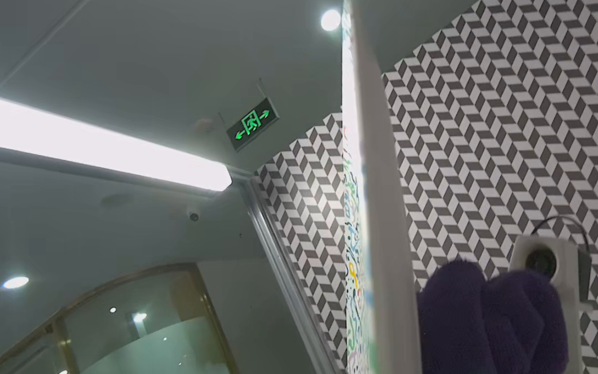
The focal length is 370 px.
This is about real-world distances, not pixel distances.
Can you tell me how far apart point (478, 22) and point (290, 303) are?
0.659 m

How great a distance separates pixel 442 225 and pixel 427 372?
1.963ft

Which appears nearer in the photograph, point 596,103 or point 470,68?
point 596,103

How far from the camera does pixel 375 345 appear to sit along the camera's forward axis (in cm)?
6.0

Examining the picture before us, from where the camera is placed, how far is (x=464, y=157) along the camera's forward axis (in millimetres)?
659

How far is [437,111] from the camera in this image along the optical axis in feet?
2.294

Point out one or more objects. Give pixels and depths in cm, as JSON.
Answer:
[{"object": "plate", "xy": [378, 251], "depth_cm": 6.8}]

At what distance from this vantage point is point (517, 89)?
625mm

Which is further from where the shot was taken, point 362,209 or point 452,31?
point 452,31

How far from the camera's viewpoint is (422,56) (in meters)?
0.734

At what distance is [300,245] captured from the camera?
80.7cm

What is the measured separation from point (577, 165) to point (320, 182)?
496 mm

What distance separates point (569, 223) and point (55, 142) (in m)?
0.771

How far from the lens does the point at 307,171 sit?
0.817 m

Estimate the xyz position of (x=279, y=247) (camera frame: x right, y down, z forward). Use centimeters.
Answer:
(-2.9, 12.3, 81.7)

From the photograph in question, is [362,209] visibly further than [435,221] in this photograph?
No

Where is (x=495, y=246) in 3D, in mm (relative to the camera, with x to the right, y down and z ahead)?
(361, 103, 609)

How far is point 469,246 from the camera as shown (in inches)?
24.93
